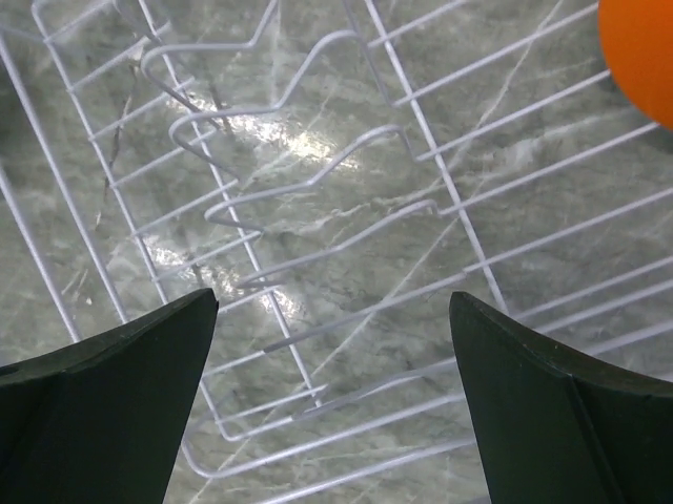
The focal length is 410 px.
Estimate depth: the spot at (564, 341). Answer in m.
About 0.225 metres.
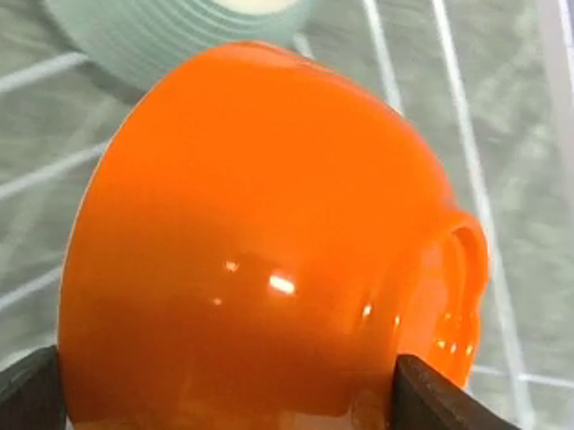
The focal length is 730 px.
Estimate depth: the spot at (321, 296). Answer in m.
About 0.136 metres.
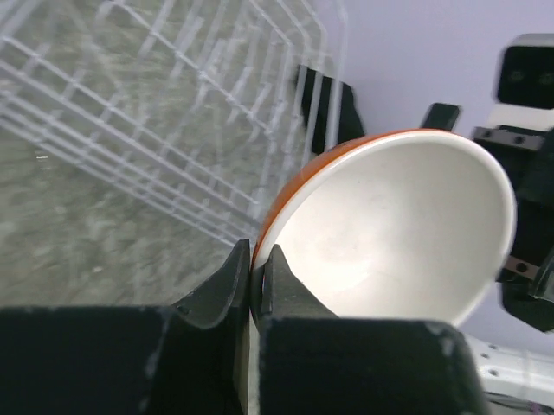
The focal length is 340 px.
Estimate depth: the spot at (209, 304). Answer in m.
About 0.080 metres.
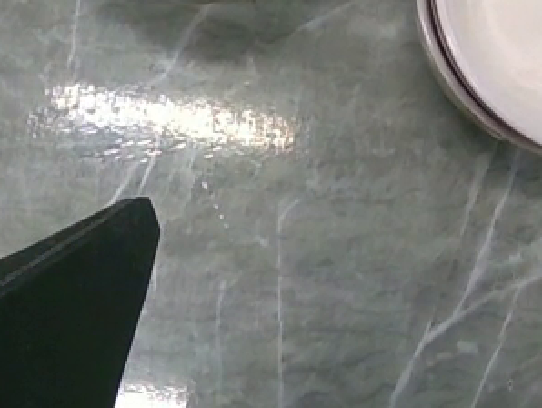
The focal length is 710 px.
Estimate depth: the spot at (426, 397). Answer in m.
About 0.281 metres.
